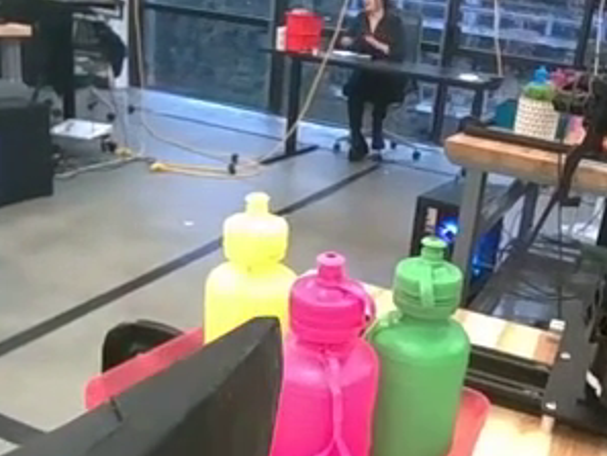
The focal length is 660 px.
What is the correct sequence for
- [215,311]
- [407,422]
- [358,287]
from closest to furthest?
1. [358,287]
2. [407,422]
3. [215,311]

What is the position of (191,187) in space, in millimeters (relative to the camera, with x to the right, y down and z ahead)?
(-656, -249, 4200)

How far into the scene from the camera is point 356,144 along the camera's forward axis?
4788 mm

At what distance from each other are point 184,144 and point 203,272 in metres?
2.23

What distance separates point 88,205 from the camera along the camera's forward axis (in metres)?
3.77

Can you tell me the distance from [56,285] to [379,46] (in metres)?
2.66

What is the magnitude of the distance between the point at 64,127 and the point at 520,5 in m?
3.04

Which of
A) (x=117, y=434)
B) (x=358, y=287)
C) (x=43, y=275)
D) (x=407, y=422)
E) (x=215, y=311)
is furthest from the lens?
(x=43, y=275)

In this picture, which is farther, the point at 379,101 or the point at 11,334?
the point at 379,101

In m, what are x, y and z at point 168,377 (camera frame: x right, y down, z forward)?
(-0.016, 0.018, 0.084)

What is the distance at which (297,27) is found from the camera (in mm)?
4583

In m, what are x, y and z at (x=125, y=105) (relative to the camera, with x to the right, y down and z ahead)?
(-1.373, -0.975, 5.566)

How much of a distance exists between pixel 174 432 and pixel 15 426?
2.10m

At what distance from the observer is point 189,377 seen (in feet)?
0.27

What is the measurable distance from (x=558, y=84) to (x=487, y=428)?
1.55m

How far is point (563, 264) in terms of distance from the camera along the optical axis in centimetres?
286.3

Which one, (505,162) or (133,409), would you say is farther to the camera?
(505,162)

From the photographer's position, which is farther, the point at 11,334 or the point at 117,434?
the point at 11,334

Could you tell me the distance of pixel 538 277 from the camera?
272.8 cm

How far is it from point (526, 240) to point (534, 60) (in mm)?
1916

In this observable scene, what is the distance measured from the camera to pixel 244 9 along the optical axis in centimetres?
518.9

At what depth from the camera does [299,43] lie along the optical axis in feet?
15.15

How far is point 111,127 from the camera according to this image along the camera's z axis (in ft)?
15.08
